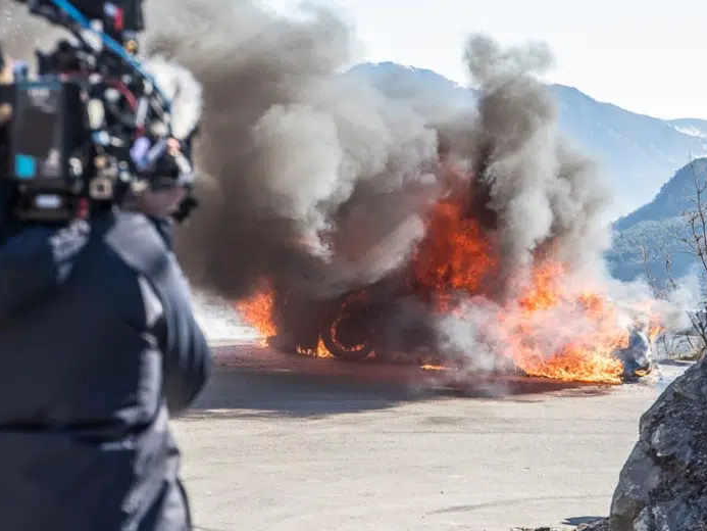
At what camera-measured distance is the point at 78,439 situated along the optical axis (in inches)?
63.3

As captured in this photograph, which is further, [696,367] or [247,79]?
[247,79]

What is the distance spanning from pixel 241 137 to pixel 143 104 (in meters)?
20.0

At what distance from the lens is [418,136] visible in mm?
23527

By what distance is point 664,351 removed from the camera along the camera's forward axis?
24.6 meters

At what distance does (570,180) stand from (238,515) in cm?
1863

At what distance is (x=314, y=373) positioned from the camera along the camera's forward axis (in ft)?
61.5

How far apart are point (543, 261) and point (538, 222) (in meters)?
0.99

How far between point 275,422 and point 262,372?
615 cm

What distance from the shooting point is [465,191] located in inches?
924

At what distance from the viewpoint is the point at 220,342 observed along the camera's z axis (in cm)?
2599

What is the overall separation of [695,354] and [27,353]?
20648 mm

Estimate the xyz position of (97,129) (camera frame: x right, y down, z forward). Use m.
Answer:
(-0.44, -0.23, 1.72)

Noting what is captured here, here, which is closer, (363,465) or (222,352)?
(363,465)

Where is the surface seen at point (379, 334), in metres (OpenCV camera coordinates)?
(0.55, 1.48, 21.73)

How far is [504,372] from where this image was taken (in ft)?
64.3

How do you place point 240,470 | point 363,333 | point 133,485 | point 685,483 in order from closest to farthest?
1. point 133,485
2. point 685,483
3. point 240,470
4. point 363,333

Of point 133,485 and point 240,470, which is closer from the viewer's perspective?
point 133,485

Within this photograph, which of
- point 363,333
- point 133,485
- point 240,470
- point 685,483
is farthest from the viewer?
point 363,333

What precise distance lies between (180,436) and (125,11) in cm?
988

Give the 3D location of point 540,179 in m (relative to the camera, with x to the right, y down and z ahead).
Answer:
(4.27, -1.97, 23.14)

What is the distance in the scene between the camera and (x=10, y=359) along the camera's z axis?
1607 mm

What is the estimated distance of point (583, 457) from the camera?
10618mm
